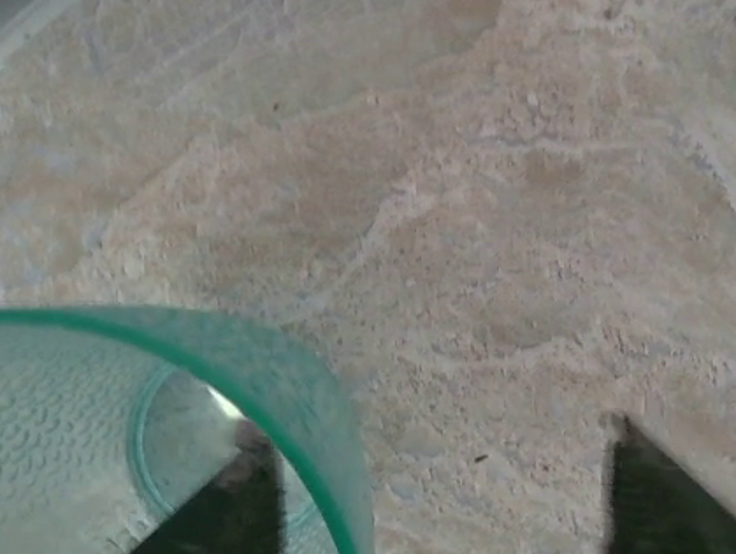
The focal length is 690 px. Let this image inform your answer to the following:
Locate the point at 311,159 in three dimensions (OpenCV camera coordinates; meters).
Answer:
(-0.014, -0.029, 0.172)

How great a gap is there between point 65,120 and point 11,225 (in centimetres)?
2.9

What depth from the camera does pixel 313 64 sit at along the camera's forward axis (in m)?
0.172

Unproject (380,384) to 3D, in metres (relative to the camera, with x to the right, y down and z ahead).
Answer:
(0.003, 0.026, 0.173)

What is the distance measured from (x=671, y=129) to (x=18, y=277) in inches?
6.58

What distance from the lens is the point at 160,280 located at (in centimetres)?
17.6

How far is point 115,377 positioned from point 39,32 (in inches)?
3.46

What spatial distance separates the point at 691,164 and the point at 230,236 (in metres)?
0.117

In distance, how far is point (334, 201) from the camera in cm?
17.2

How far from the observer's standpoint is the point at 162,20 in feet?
0.570

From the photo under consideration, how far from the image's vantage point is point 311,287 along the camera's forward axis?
0.173m

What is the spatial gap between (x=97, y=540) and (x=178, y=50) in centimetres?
11.8

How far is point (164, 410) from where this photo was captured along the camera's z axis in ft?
0.576

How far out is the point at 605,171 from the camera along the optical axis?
6.60 inches

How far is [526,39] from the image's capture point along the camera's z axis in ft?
0.551

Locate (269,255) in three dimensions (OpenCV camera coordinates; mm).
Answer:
(-24, -5, 174)

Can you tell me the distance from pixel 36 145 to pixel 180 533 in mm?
137

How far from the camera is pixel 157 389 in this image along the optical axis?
175 mm
